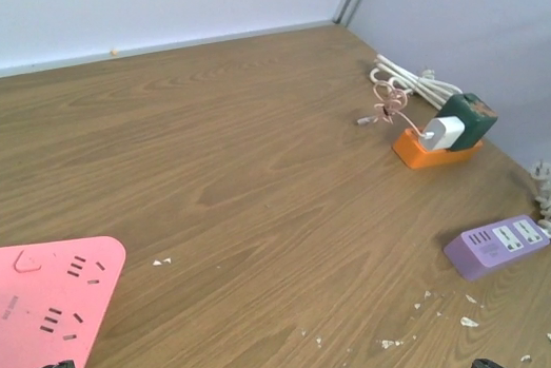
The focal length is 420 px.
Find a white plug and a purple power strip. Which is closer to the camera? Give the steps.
White plug: at (443, 131), depth ≈ 52.9 cm
Purple power strip: at (485, 249), depth ≈ 46.7 cm
Depths: 46.7 < 52.9
Closer to the camera: purple power strip
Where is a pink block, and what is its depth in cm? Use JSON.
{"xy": [15, 310], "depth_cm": 24.6}
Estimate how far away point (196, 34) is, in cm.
60.2
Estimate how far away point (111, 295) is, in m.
0.28
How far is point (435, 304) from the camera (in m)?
0.43
